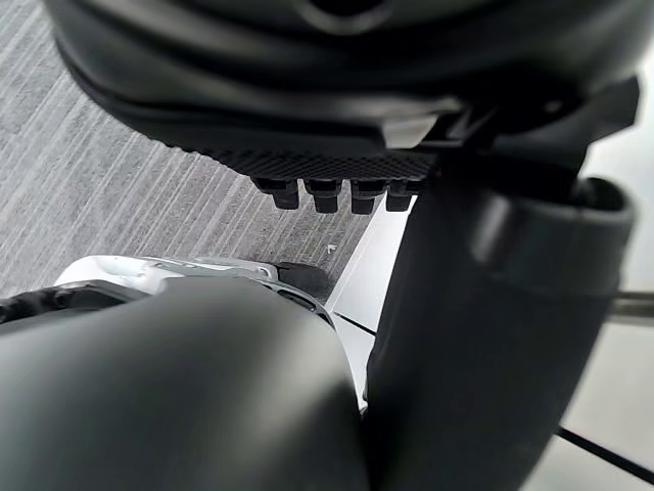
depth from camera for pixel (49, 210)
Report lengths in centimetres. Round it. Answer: about 55 centimetres
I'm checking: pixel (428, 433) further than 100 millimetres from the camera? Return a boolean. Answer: false
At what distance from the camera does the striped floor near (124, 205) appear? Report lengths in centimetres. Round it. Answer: about 57 centimetres
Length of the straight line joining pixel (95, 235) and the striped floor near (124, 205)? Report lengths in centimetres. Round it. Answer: about 7 centimetres
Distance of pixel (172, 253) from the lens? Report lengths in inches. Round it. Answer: about 23 inches
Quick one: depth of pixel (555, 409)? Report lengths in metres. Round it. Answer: about 0.05 metres
